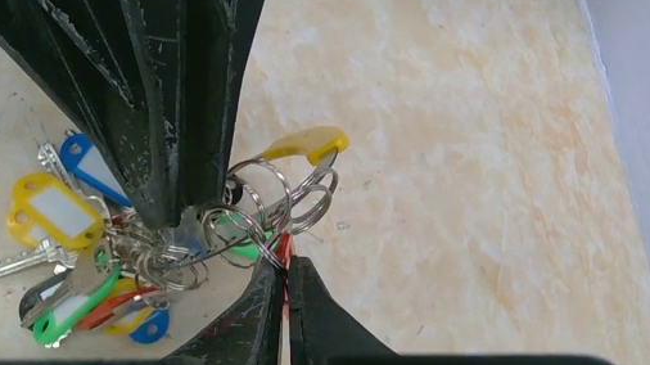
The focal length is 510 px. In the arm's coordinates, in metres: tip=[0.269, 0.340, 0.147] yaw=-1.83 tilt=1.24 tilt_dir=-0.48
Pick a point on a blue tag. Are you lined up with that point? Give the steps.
Blue tag: at (153, 329)
Spot straight below the gripper: (161, 300)
Offset right in the image ~ 0.000 m
Offset up in the image ~ -0.015 m
Image right, in the arm's axes = (cos(yaw), sin(yaw)) = (cos(-1.83), sin(-1.83)) = (-0.256, -0.967)
Image up, in the arm's axes = (-sin(yaw), cos(yaw)) = (0.967, -0.256)
Move = offset right * image right + offset up * image up = 0.000 * (-0.256, -0.967) + (-0.015) * (0.967, -0.256) = (-0.015, 0.004) m
Target = tip + move = (0.269, 0.340) + (-0.015, 0.004) = (0.254, 0.344) m
Distance to move = sqrt((-0.015)**2 + 0.004**2) = 0.016 m
Lined up (within 0.02 m)? 0.016 < 0.02, so yes
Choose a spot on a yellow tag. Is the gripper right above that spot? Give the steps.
Yellow tag: at (41, 194)
Spot straight below the gripper: (161, 300)
Offset right in the image ~ -0.059 m
Offset up in the image ~ 0.044 m
Image right, in the arm's axes = (cos(yaw), sin(yaw)) = (cos(-1.83), sin(-1.83)) = (-0.256, -0.967)
Image up, in the arm's axes = (-sin(yaw), cos(yaw)) = (0.967, -0.256)
Move = offset right * image right + offset up * image up = -0.059 * (-0.256, -0.967) + 0.044 * (0.967, -0.256) = (0.058, 0.046) m
Target = tip + move = (0.269, 0.340) + (0.058, 0.046) = (0.327, 0.386) m
Distance to move = sqrt(0.058**2 + 0.046**2) = 0.074 m
Lined up (within 0.02 m)? 0.074 >= 0.02, so no
